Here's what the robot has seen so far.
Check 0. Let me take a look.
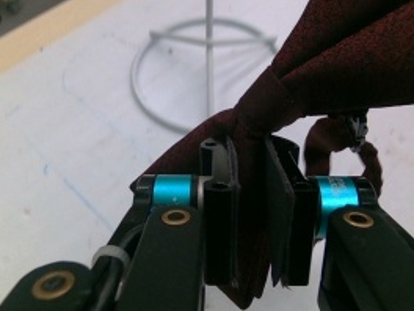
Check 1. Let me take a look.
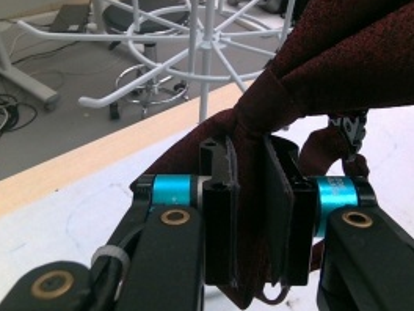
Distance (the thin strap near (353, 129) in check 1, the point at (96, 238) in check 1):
29.7 cm.
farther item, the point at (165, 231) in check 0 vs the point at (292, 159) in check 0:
The point at (292, 159) in check 0.
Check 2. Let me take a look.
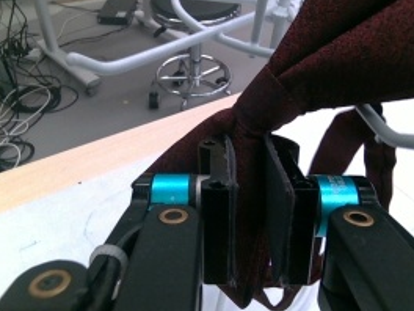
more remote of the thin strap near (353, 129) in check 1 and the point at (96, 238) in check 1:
The point at (96, 238) in check 1.
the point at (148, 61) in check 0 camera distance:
30.7 cm.
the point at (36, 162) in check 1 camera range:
134.6 cm.
